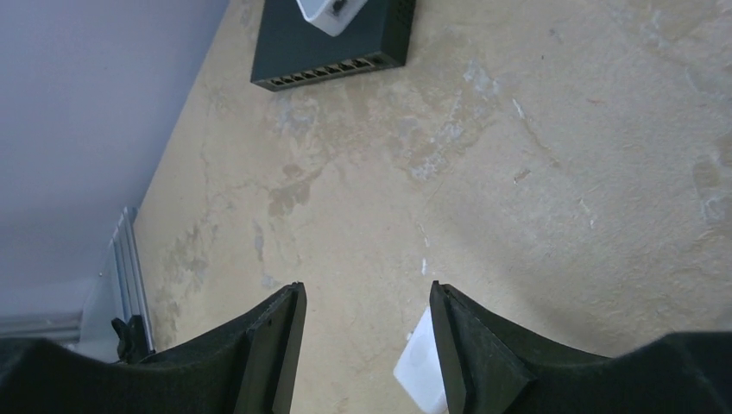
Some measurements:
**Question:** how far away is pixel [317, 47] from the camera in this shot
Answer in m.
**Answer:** 0.272 meters

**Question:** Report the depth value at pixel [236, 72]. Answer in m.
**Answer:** 0.407 meters

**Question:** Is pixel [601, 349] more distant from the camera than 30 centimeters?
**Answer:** no

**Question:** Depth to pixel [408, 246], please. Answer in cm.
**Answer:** 22.7 centimeters

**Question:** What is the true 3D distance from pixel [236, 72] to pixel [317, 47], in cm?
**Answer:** 17.5 centimeters

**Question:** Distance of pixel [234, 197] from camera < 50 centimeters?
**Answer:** yes

